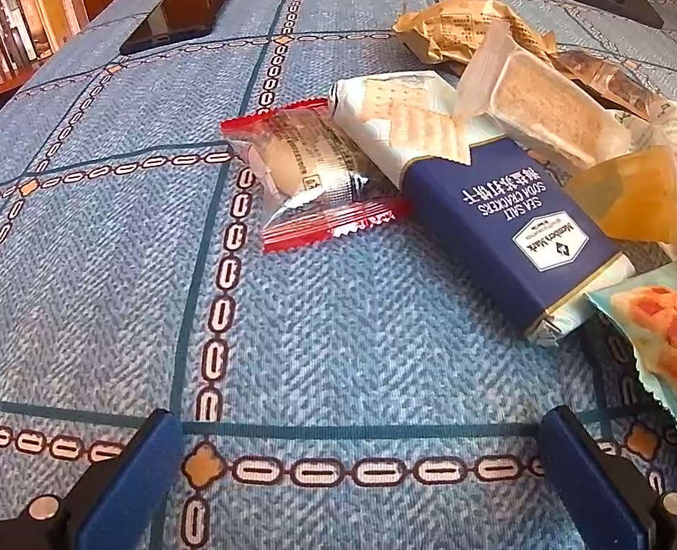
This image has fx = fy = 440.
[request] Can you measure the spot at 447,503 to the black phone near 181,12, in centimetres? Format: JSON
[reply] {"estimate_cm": 38.3}
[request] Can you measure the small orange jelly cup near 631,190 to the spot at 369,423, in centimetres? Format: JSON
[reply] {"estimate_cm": 11.6}
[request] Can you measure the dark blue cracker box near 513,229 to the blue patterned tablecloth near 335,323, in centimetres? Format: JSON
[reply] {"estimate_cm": 5.9}
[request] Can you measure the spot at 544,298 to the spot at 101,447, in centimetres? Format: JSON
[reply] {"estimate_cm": 13.1}
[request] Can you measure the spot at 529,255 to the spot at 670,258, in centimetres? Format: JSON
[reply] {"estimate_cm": 7.1}
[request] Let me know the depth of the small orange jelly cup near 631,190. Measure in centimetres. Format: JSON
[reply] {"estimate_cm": 12.5}
